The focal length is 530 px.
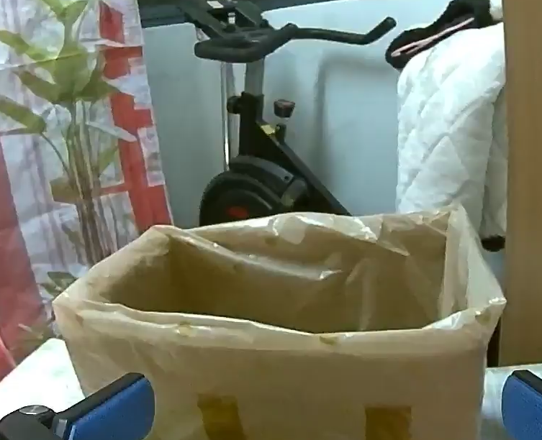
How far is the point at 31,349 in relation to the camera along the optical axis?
3.693ft

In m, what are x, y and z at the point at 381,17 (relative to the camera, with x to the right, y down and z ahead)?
(0.286, -0.551, 1.369)

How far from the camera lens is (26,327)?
1.12 m

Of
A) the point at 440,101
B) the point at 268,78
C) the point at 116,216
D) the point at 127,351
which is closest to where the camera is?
the point at 127,351

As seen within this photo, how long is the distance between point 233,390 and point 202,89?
157.2 cm

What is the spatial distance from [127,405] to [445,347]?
0.22 m

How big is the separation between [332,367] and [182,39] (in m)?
1.60

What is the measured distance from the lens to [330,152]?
5.401 feet

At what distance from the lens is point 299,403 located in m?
0.32

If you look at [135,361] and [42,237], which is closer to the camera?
[135,361]

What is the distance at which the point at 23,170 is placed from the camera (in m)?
1.07

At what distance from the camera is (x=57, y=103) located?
1.10m

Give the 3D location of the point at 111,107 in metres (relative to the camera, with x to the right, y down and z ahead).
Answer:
(-0.373, -0.262, 1.202)

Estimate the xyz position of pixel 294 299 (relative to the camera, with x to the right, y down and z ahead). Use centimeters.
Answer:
(2.2, 7.7, 52.3)

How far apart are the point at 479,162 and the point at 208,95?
1.17m

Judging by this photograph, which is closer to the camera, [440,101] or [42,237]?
[440,101]

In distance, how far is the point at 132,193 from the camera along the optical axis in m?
1.27

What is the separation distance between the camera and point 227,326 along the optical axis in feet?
1.04

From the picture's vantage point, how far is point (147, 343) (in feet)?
1.11

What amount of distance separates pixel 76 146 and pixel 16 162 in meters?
0.15

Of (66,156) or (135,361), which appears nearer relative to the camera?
(135,361)

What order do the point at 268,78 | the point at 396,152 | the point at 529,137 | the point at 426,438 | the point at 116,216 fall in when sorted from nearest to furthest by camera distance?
the point at 426,438, the point at 529,137, the point at 116,216, the point at 396,152, the point at 268,78

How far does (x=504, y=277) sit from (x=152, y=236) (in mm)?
490
